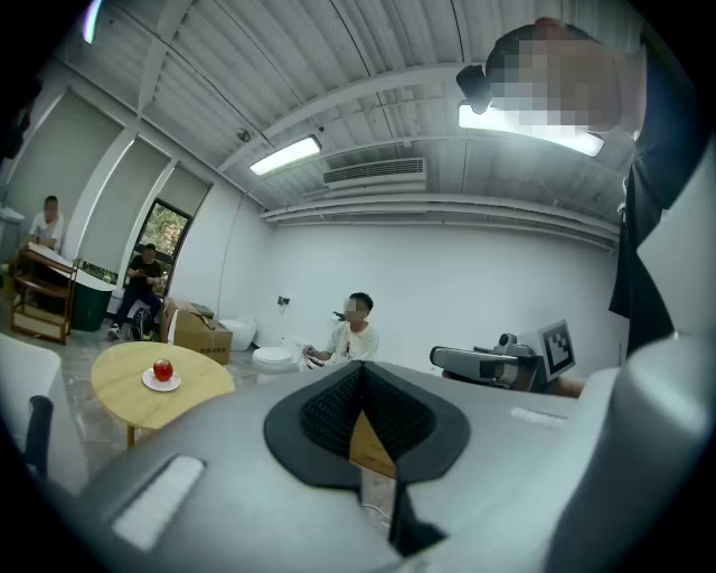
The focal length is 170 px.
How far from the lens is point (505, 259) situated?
1689mm

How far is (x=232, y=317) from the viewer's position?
2.76 metres

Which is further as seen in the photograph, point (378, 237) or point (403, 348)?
point (378, 237)

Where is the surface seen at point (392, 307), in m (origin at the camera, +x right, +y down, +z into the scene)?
(0.404, 0.326, 2.066)

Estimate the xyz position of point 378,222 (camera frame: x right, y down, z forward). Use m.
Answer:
(0.277, -0.866, 2.384)

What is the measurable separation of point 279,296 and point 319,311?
0.83 metres

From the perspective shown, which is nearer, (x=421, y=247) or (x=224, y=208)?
(x=421, y=247)

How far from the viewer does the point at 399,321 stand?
198.1 centimetres

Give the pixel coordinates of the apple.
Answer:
(163, 369)

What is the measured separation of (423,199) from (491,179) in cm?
85.7

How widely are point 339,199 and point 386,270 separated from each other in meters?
1.16

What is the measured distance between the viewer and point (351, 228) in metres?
2.64

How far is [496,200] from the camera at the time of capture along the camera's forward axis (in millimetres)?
1387

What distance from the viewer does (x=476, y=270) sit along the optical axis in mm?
1804

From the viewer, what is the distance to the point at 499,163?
4.032 ft

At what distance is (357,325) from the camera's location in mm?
1343

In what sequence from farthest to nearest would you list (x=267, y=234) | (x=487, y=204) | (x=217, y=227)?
(x=267, y=234) → (x=217, y=227) → (x=487, y=204)

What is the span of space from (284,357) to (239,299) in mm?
1932
